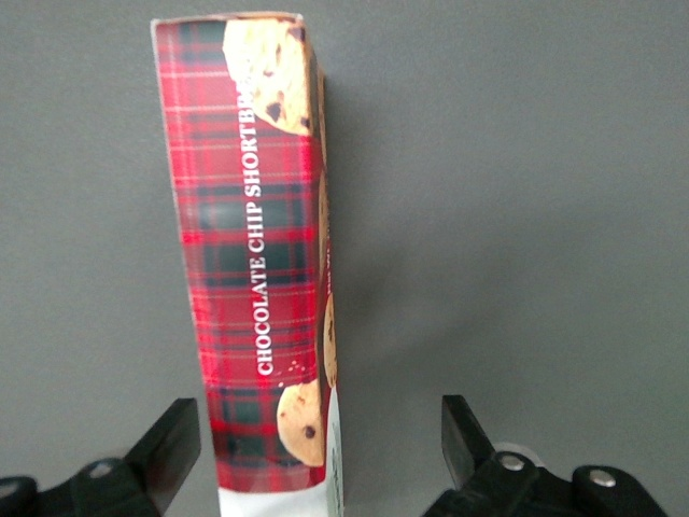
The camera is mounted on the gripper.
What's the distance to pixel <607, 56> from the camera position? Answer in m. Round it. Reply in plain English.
Pixel <607, 56> lies at roughly 0.20 meters from the camera.

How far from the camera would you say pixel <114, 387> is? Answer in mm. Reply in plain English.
The distance from the camera to pixel <114, 387> is 229 millimeters.

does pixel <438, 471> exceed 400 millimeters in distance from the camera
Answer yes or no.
no

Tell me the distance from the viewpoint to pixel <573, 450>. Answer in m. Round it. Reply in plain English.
The depth of pixel <573, 450> is 0.25 meters.

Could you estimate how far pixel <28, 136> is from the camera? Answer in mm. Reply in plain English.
The distance from the camera to pixel <28, 136> is 197 millimeters.

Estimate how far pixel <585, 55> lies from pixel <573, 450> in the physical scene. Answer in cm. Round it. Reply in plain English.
Taking depth into account, pixel <573, 450> and pixel <585, 55> are 22 centimeters apart.

